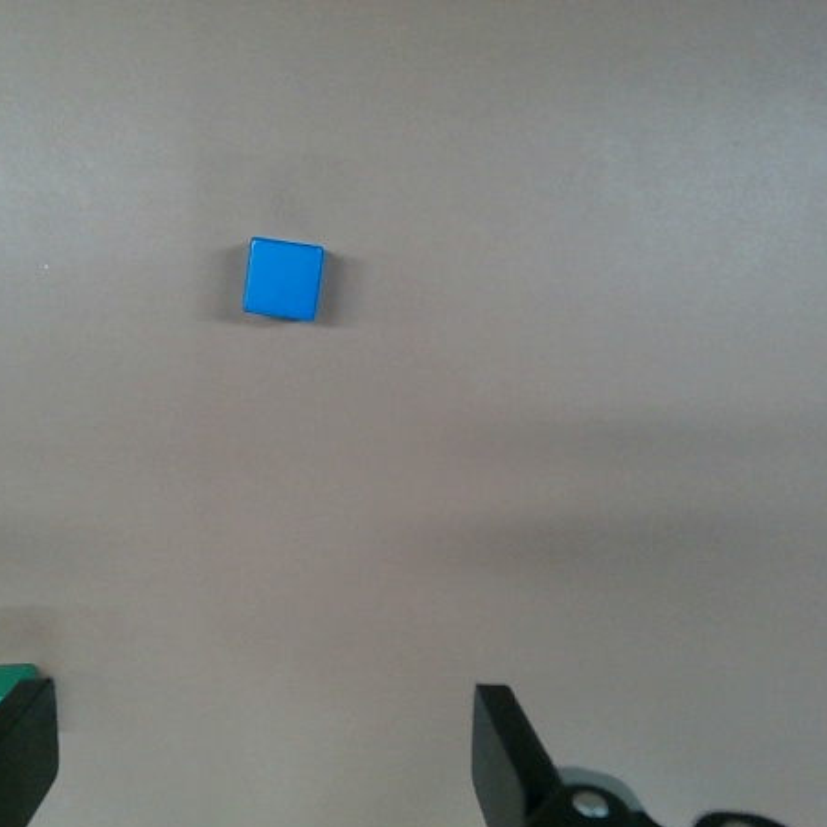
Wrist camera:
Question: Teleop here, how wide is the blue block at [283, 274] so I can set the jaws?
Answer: 48 mm

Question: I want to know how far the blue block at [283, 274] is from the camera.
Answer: 478 mm

